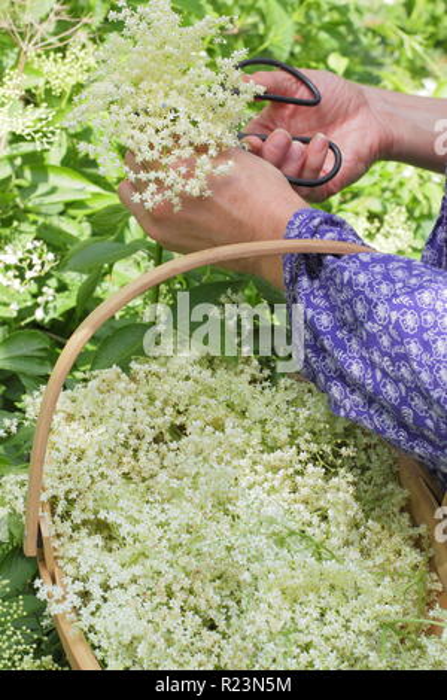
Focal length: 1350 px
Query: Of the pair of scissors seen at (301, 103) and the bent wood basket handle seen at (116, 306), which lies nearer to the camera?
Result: the bent wood basket handle
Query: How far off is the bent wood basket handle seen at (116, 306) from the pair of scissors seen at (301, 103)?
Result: 0.257m
